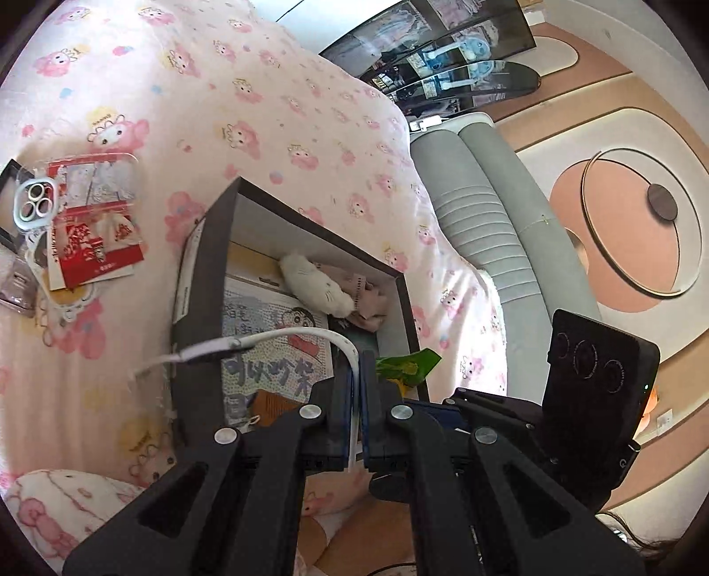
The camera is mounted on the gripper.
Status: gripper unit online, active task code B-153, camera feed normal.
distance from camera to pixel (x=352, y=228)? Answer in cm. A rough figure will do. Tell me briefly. Roughly 55 centimeters from the viewpoint.
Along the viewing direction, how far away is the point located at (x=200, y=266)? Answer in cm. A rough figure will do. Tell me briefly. Approximately 20 centimeters.
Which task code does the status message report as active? The active task code is B-153.
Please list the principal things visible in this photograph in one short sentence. The photograph shows a black gripper, an open box of assorted items, a white cable, small packages, a patterned bedsheet and a padded headboard.
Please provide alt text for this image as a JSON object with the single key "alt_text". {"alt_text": "A black gripper with a white cable in front of an open box of assorted items on a bed with a pink patterned sheet."}
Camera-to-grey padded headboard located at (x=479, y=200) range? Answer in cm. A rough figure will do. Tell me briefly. Around 98 centimeters.
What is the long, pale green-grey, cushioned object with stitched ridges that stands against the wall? A padded headboard.
